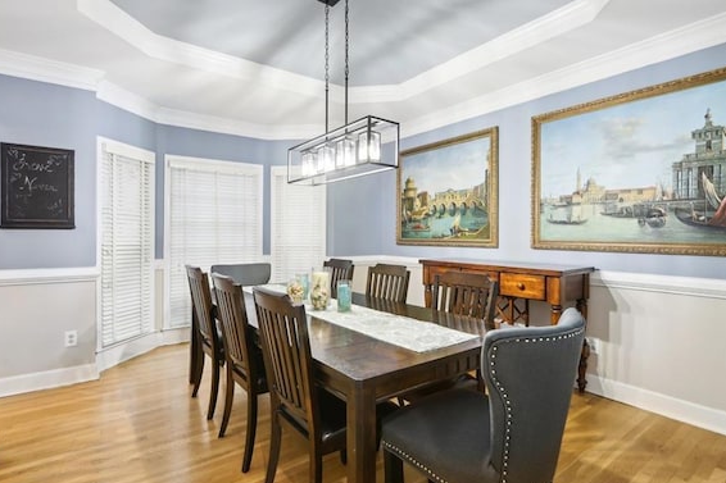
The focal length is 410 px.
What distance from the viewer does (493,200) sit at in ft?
13.2

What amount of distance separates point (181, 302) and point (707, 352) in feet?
15.3

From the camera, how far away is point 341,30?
305 cm

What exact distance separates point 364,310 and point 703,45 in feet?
9.29

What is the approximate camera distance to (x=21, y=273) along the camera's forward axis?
10.5 feet

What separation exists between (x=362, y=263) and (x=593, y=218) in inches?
110

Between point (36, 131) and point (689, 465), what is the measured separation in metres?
4.98

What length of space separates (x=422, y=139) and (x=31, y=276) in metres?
3.99

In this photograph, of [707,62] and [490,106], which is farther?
[490,106]

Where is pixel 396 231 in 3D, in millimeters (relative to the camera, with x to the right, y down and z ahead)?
(426, -132, 5168)

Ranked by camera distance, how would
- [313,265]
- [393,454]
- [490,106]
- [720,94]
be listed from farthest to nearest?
[313,265]
[490,106]
[720,94]
[393,454]

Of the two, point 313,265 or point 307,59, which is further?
point 313,265

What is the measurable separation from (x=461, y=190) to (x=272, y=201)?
232cm

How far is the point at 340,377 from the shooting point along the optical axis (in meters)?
1.57

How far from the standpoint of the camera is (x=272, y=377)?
202cm

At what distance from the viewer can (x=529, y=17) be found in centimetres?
285

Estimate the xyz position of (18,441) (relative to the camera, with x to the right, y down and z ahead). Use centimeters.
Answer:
(-210, 122, 248)

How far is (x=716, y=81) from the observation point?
2664 millimetres

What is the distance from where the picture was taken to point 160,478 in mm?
2135

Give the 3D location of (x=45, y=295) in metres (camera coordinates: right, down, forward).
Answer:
(-2.60, 0.44, 3.32)

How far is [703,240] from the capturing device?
2737mm

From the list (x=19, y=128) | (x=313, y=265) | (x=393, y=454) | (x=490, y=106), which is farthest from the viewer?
(x=313, y=265)

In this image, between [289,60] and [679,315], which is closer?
[679,315]
